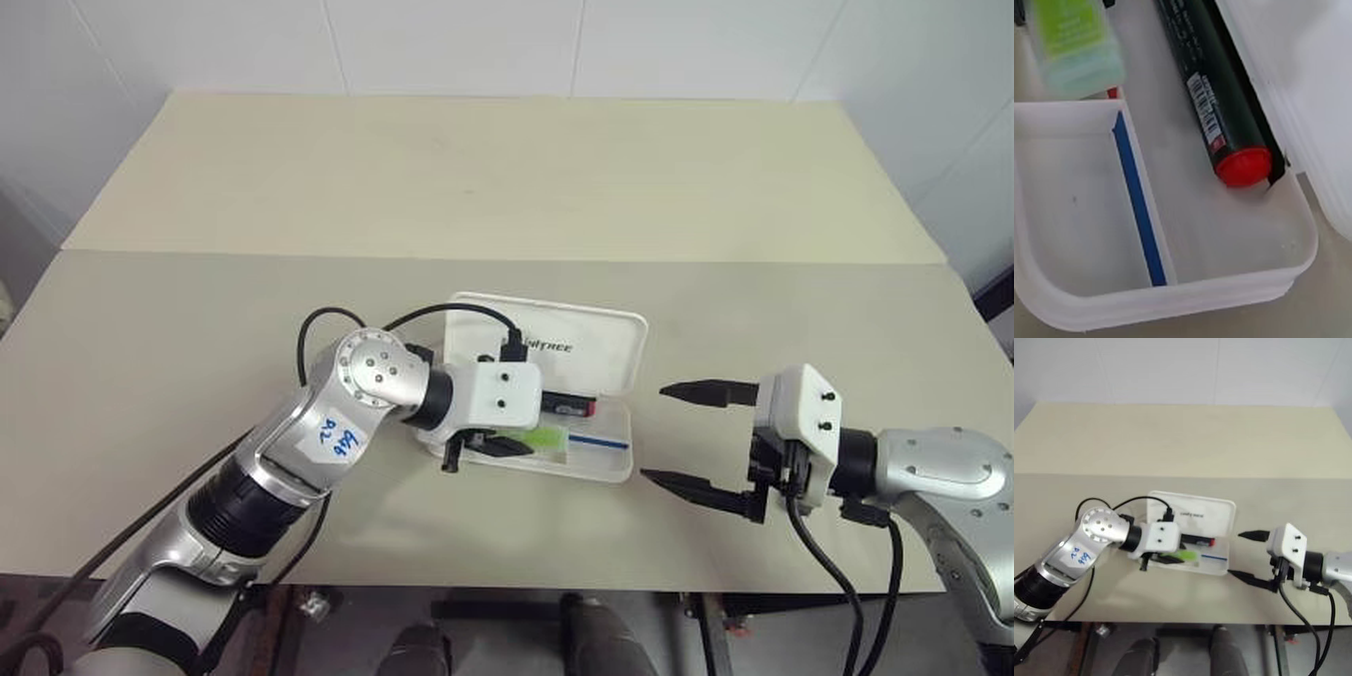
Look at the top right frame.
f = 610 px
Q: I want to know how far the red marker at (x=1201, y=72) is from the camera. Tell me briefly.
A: Around 21cm.
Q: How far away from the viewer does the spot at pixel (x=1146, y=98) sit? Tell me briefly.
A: Around 22cm.
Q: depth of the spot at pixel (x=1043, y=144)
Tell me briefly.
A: Close to 20cm.
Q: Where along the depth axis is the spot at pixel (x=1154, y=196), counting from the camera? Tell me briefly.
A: Somewhere near 20cm.
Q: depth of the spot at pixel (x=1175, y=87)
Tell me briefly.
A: Depth: 23cm.
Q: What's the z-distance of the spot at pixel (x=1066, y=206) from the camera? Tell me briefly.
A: 19cm or so.
